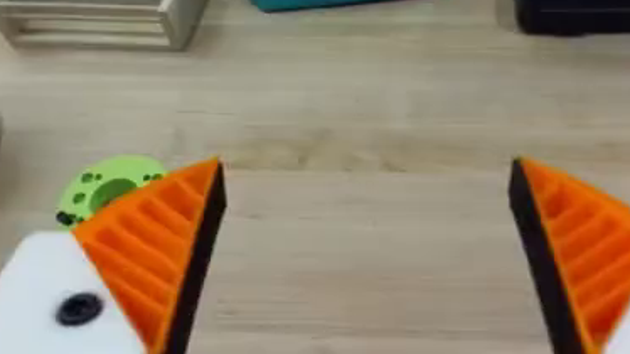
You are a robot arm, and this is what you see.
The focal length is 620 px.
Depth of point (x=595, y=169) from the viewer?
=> approx. 474 millimetres
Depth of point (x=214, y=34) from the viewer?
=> approx. 619 millimetres
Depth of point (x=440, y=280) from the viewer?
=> approx. 438 millimetres
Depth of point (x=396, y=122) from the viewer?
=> approx. 526 millimetres
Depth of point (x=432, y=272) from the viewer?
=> approx. 442 millimetres
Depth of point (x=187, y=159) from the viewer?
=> approx. 529 millimetres
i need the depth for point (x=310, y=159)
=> approx. 514 millimetres
